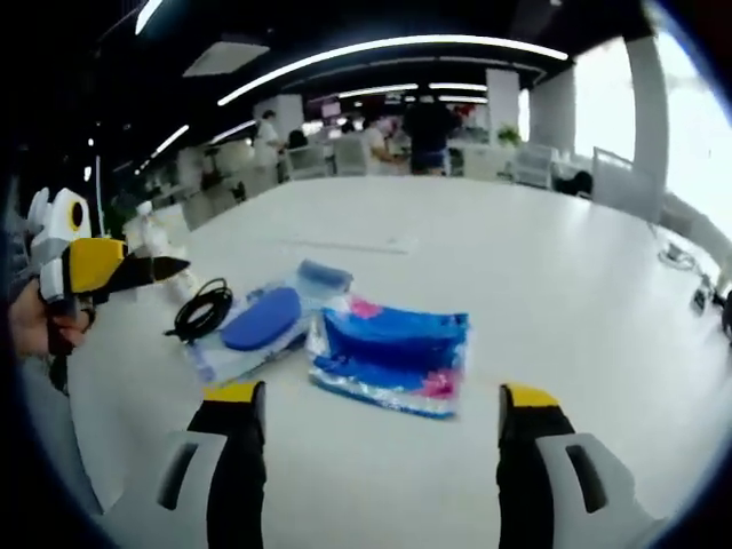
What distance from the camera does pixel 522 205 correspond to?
0.55m

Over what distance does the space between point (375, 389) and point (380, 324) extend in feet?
0.24

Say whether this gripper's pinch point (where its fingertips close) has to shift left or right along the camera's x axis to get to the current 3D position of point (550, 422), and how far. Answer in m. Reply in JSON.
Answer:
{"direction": "right", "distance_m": 0.051}

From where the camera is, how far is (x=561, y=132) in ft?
9.17

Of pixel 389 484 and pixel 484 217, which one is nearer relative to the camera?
pixel 389 484

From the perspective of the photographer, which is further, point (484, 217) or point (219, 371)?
point (484, 217)

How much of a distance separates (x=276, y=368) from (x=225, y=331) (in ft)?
0.29

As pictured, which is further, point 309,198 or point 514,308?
point 309,198

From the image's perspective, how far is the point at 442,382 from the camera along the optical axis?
17.9 cm

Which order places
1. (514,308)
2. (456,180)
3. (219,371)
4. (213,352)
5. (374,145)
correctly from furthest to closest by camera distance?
(374,145) > (456,180) > (514,308) > (213,352) > (219,371)

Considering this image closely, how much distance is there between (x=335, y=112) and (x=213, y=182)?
333.2cm

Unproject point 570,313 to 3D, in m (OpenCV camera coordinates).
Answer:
(0.231, 0.043, 0.225)

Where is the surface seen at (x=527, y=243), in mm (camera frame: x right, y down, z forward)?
(267, -64, 374)

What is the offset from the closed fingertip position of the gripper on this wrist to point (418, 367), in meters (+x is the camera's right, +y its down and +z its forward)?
(0.021, 0.019, 0.064)

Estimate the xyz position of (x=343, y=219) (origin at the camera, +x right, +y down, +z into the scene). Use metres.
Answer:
(-0.077, -0.131, 0.519)

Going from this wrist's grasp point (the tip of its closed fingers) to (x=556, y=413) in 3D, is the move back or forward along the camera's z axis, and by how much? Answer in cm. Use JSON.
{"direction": "back", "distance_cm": 6.3}

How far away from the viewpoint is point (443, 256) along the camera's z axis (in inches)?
13.83

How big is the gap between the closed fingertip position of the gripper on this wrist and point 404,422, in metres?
0.06

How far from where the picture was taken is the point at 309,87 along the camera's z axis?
4.06 metres

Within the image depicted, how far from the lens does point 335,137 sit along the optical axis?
3.06 metres

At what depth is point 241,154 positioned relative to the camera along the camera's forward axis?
420.4 cm

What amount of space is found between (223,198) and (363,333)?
5245mm

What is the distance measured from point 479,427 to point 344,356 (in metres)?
0.13

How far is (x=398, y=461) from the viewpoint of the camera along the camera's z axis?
5.23 inches

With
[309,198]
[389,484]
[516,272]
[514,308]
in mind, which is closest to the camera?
[389,484]

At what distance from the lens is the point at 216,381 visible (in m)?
0.17

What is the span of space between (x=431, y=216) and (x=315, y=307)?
1.102 feet
